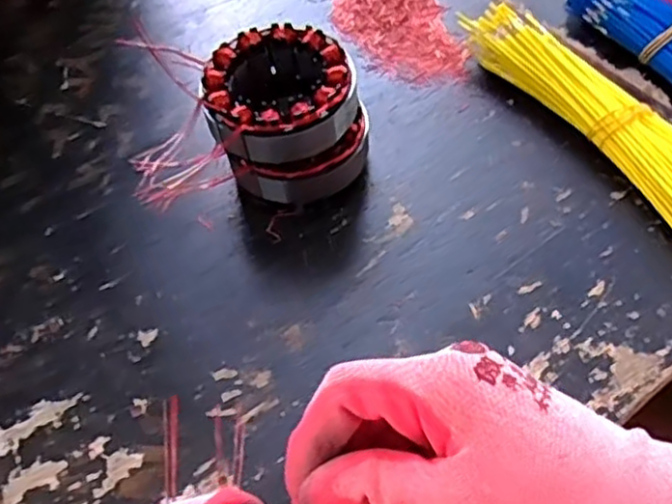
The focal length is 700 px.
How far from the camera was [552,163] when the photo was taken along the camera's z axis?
44.2 centimetres

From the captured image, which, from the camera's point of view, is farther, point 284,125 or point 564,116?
point 564,116

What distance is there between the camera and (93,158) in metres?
0.470

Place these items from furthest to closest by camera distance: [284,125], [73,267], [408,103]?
1. [408,103]
2. [73,267]
3. [284,125]

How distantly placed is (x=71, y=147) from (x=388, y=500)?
34.5cm

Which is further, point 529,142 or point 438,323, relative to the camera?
point 529,142

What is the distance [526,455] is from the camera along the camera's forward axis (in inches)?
8.84

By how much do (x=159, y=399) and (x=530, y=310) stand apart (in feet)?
0.668

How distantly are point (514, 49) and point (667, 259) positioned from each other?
6.62 inches

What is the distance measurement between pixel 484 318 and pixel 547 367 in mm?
42

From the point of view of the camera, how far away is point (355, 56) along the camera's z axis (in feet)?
1.670

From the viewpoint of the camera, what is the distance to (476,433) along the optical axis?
9.11 inches

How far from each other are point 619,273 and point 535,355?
0.073 meters

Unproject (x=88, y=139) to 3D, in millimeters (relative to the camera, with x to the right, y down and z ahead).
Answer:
(-169, -77, 480)

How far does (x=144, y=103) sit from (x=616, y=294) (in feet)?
1.099

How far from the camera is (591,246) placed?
0.403 meters

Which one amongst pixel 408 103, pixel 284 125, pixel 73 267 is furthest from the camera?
pixel 408 103

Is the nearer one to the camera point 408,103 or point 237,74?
point 237,74

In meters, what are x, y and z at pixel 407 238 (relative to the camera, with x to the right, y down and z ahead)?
(0.043, -0.008, 0.417)

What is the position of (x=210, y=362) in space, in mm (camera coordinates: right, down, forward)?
(-67, 59, 377)

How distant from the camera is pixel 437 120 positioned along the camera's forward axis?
1.539 ft

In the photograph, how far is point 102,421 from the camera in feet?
1.184

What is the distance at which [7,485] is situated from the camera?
0.344 m
